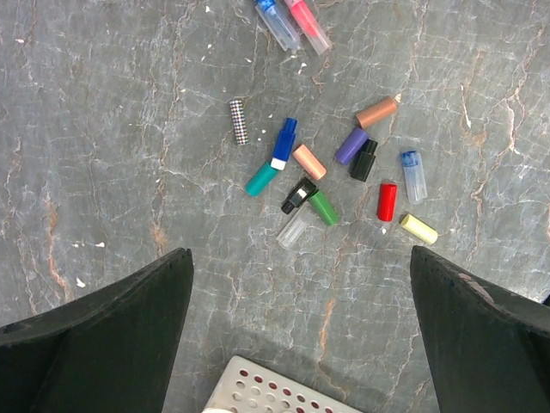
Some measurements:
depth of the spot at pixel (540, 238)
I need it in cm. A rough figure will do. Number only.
30

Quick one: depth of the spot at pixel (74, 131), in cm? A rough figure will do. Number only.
33

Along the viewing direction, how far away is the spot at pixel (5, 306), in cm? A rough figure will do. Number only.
39

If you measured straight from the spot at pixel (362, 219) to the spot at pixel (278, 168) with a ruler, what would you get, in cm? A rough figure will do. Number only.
9

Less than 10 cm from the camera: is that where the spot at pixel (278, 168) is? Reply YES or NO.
NO

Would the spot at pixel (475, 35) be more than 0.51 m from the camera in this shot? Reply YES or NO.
NO

